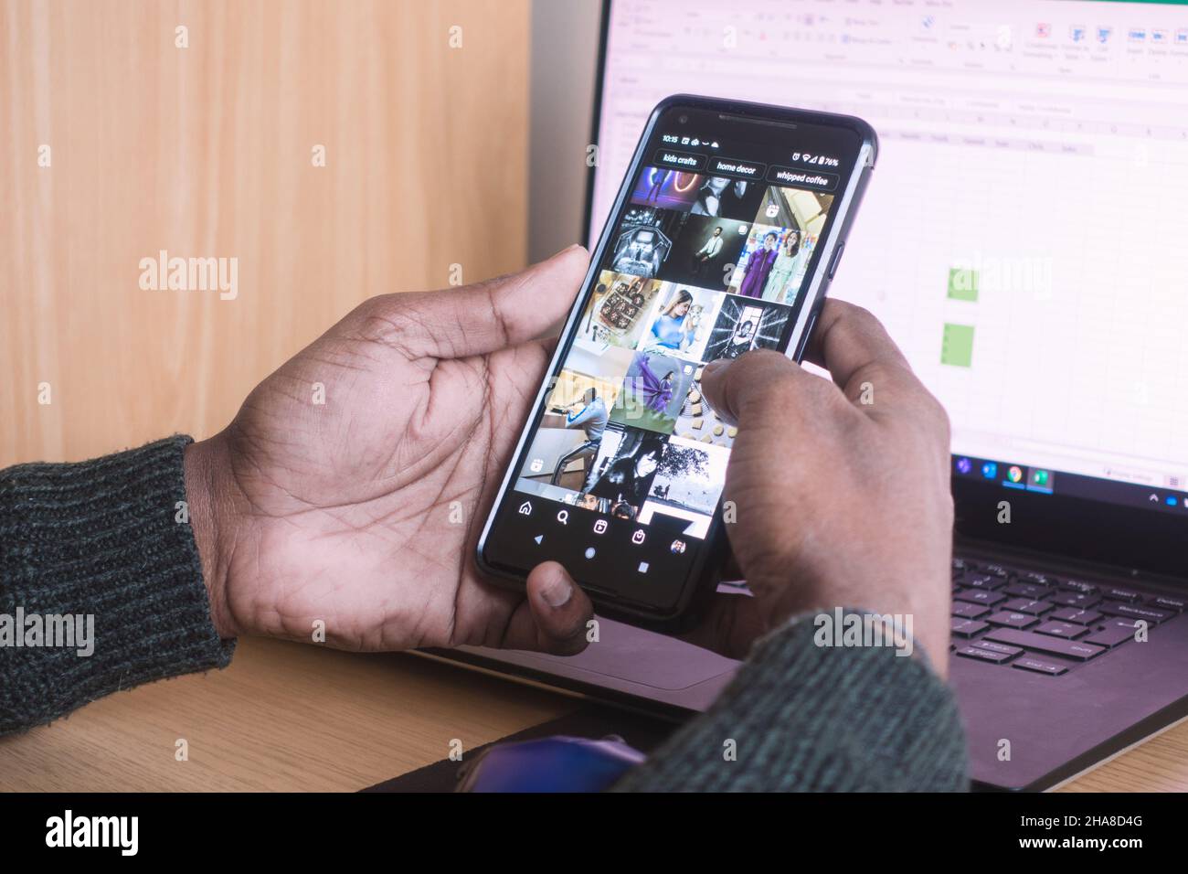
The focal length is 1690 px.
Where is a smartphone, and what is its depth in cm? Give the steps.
Location: (652, 341)
Endpoints: (574, 577), (780, 110)
Apparent size = sqrt((780 - 574)**2 + (577 - 110)**2) = 510 px
Real size ~ 16.4 cm
Distance from the camera = focal length * real size / apparent size = 1690 * 16.4 / 510 = 54.3 cm
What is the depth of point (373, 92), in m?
0.665
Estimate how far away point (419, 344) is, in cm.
55.9
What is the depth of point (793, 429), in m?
0.464
